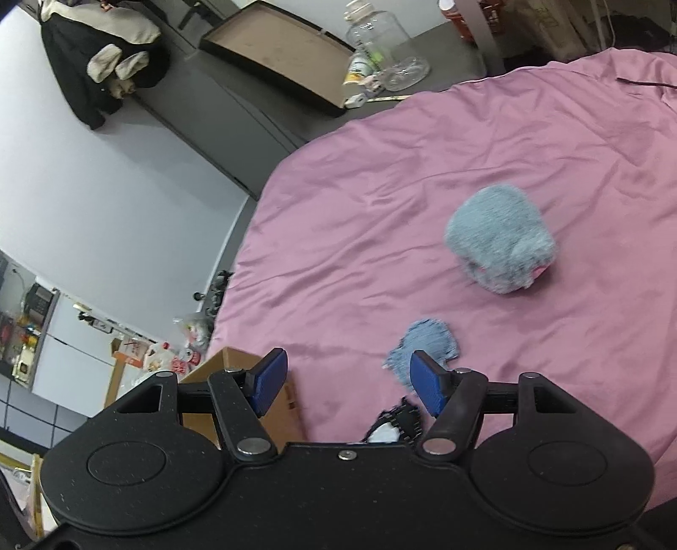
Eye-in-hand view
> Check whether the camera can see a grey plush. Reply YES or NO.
YES
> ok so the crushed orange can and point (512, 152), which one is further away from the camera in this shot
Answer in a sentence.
This photo doesn't show any crushed orange can.
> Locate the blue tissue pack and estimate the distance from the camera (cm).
I don't see any blue tissue pack in this image.
